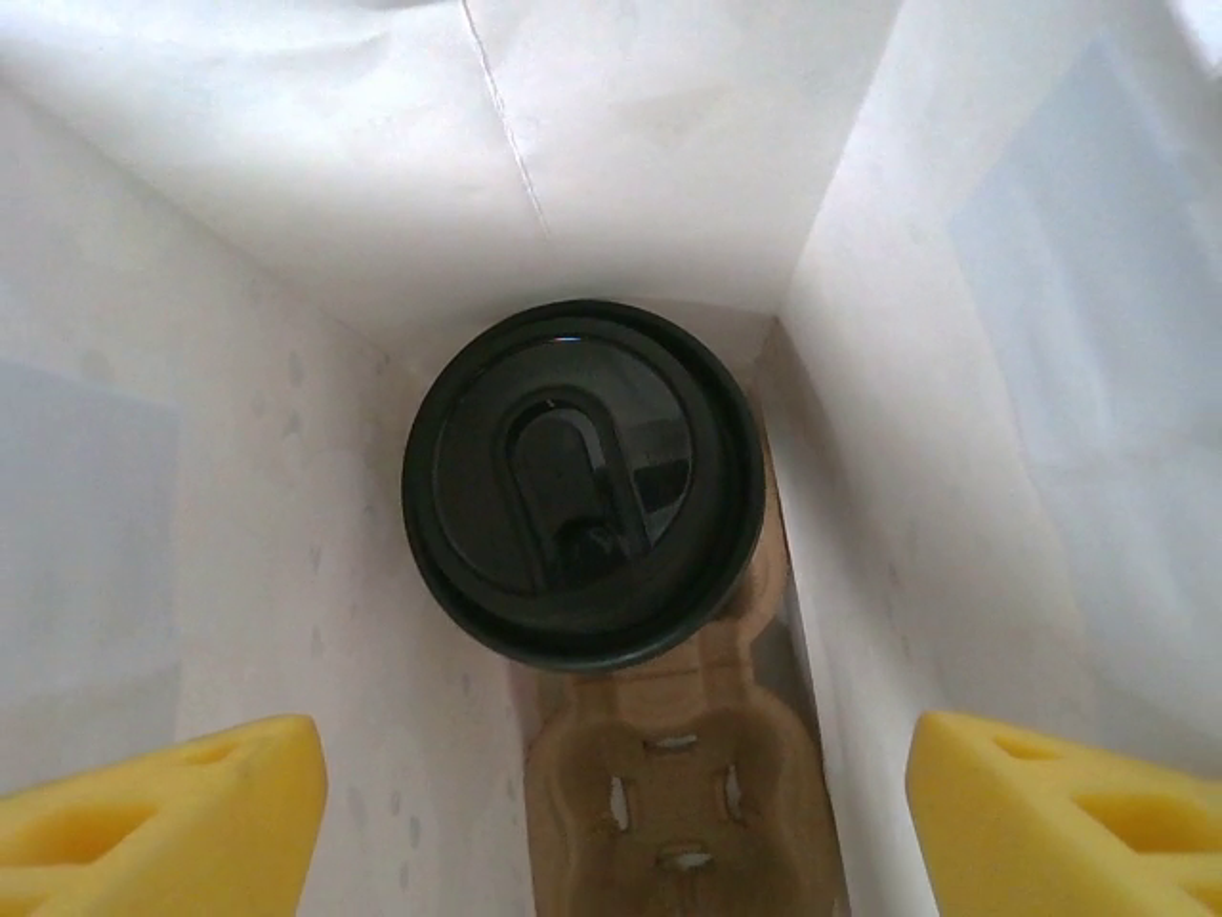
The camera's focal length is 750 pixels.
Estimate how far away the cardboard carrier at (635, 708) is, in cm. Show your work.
Actual size: about 9.9 cm
Opposite edges: (534, 723), (799, 685)
Apparent size = sqrt((799 - 534)^2 + (723 - 685)^2) = 268 px
Distance = focal length * actual size / apparent size = 750 * 9.9 / 268 = 27.7 cm
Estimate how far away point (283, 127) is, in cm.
10.9
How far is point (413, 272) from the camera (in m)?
0.156
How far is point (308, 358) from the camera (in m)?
0.161
